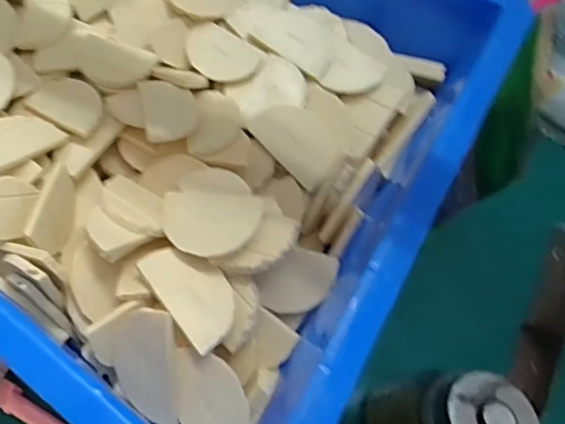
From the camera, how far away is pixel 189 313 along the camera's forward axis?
320mm

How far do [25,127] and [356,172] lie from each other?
250 mm

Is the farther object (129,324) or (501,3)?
(501,3)

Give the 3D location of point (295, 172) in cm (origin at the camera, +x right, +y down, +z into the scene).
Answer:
(0.7, -3.1, 39.3)

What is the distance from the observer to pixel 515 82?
45.2 centimetres

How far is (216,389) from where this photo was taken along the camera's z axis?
0.321 m

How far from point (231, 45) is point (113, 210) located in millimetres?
173

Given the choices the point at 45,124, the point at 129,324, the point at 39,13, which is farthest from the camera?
the point at 39,13

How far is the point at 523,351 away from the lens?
627 mm

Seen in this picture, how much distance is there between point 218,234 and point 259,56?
0.540 ft

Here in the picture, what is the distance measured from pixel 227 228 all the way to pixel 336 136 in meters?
0.121

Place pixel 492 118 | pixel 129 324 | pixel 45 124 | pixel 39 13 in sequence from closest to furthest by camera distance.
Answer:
pixel 129 324, pixel 45 124, pixel 39 13, pixel 492 118

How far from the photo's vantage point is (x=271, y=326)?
13.86 inches

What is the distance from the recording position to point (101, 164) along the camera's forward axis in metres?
0.393

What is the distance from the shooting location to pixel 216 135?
38.1 cm

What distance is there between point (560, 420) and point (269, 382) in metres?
0.396

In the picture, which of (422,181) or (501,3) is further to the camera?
(501,3)

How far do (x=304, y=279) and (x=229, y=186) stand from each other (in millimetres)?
81

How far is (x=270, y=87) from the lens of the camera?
41.1cm

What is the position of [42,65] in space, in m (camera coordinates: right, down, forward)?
(-0.204, -0.124, 0.396)

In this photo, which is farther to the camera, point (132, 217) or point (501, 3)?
point (501, 3)

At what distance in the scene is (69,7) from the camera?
410 millimetres

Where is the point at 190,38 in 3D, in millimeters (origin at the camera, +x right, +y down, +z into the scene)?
(-78, -147, 414)
